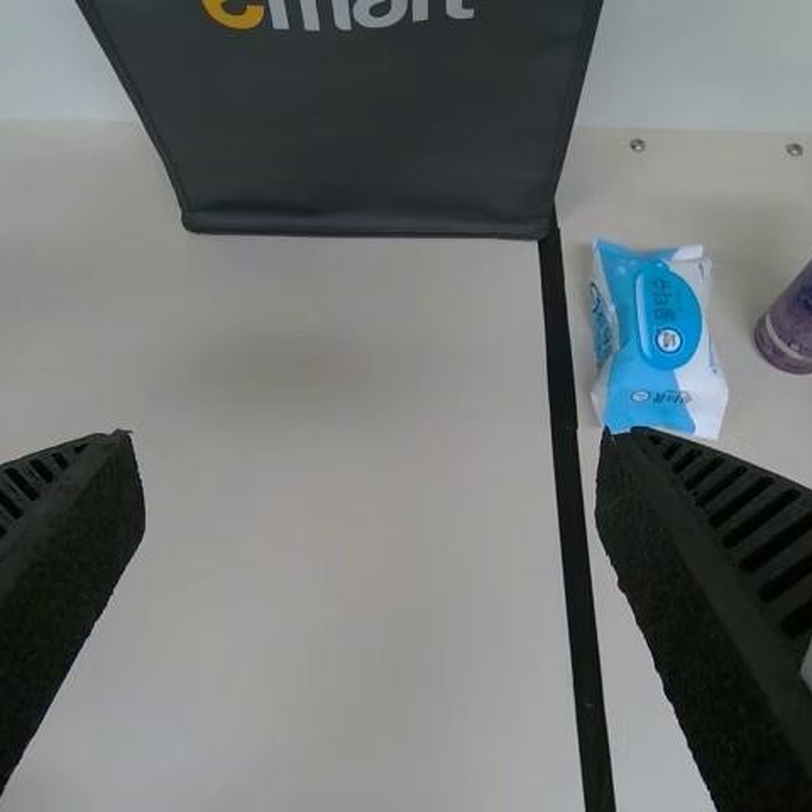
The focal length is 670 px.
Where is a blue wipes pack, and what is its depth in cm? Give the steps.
Position in the image: (662, 379)
Endpoints: (597, 340), (710, 339)
Apparent size = √((710 − 597)² + (340 − 339)²) = 113 px
Actual size ≈ 7.6 cm
Distance = focal length × actual size ÷ apparent size = 670 × 7.6 ÷ 113 = 45.1 cm
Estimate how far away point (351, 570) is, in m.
0.428
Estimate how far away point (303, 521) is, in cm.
44.1
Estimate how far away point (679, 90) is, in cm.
56.5
